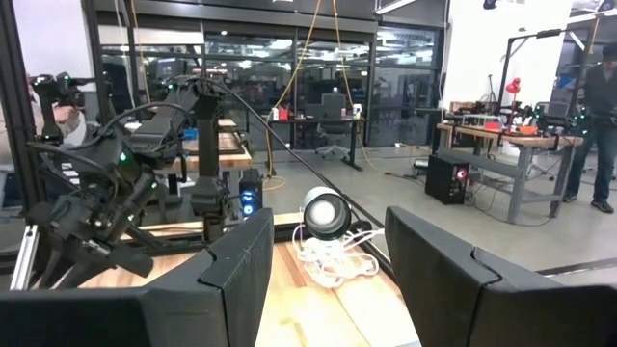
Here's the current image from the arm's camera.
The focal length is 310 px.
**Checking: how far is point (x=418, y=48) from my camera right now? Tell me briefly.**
16.7 ft from the camera.

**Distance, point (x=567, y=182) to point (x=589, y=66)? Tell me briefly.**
Estimated: 3.8 ft.

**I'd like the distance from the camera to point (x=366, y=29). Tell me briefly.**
It's roughly 16.1 ft from the lens.

